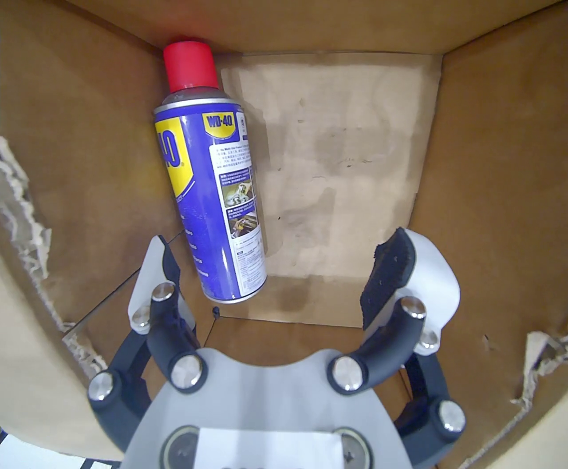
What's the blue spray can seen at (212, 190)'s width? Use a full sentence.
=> In reality, the blue spray can seen at (212, 190) is 58 millimetres wide.
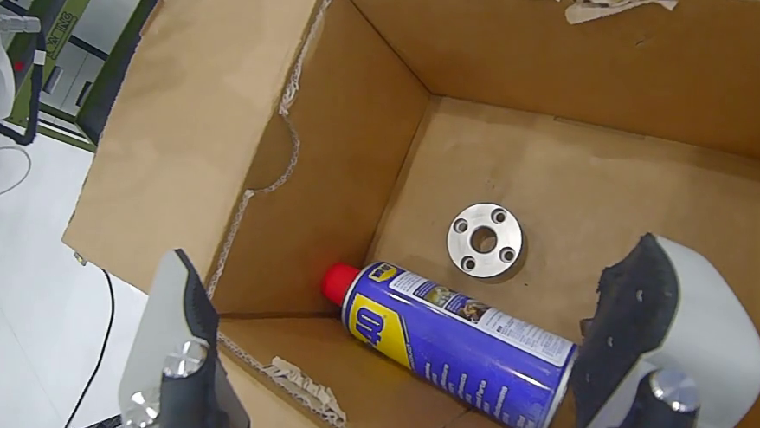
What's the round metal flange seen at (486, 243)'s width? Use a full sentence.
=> In reality, the round metal flange seen at (486, 243) is 60 millimetres wide.
